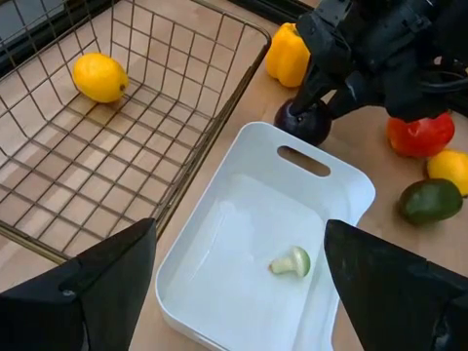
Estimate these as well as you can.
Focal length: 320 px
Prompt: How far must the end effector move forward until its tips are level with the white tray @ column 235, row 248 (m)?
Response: 0.177 m forward.

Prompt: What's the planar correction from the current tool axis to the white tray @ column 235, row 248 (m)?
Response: 0.011 m right, 0.118 m down.

